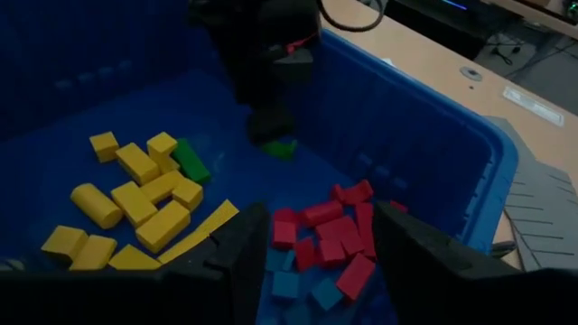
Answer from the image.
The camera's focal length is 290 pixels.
from the fingertips to the yellow cylinder, what's the x, y, z offset in centimetres? axes are x right, y down, z forward.
=> (-25.0, 3.4, 24.9)
